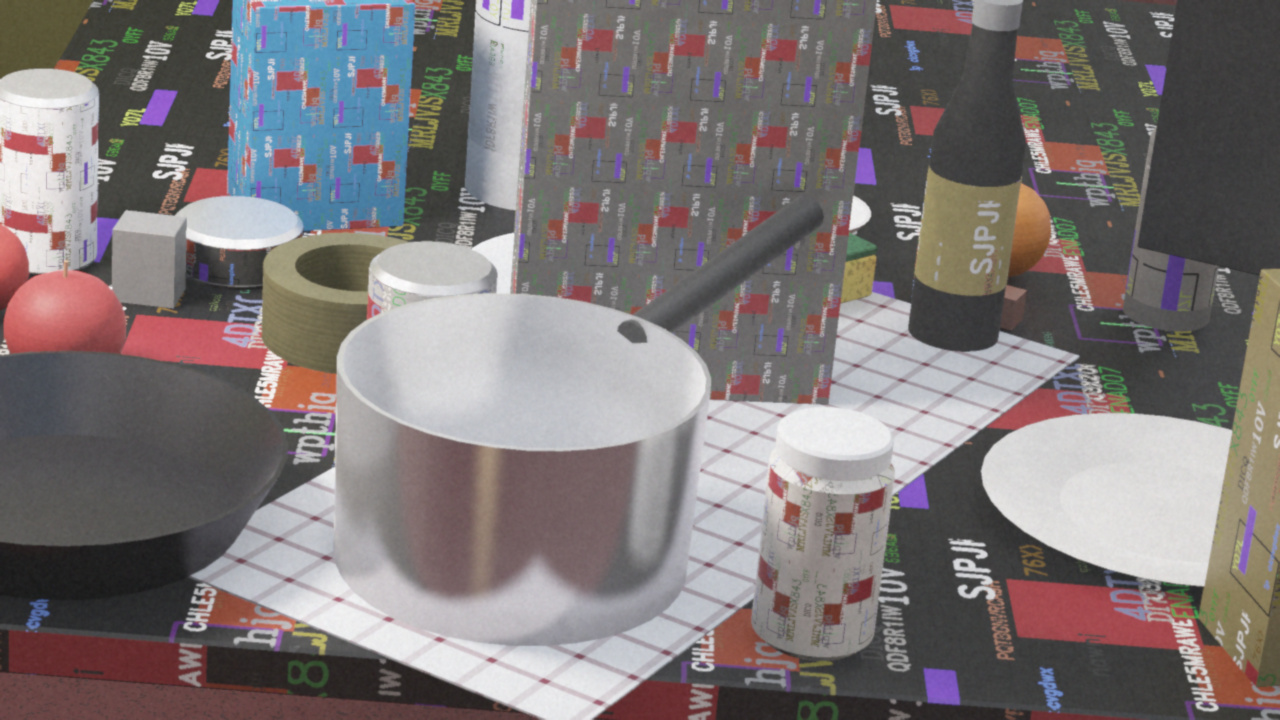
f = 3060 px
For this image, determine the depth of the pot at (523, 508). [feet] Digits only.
5.1

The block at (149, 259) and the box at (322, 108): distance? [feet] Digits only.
0.6

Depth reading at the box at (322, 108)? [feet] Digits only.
6.7

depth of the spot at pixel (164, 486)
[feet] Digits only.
5.6

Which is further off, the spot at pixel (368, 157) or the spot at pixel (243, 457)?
spot at pixel (368, 157)

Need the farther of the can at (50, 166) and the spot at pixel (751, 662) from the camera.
can at (50, 166)

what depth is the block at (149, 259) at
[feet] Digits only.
6.4

